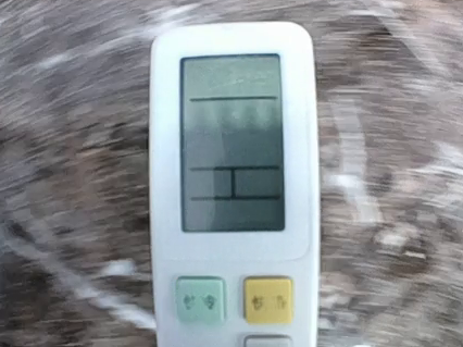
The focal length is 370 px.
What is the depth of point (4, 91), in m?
0.133
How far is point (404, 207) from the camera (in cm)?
20.2
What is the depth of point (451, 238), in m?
0.217
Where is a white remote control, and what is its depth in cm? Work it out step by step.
Position in the image: (235, 136)
Endpoints: (152, 248), (319, 245)
Size in pixels = √((319 - 152)² + (248 - 245)²) = 167 px
Actual size ≈ 3.5 cm
Distance from the camera = focal length · actual size / size in pixels = 370 · 3.5 / 167 = 7.8 cm
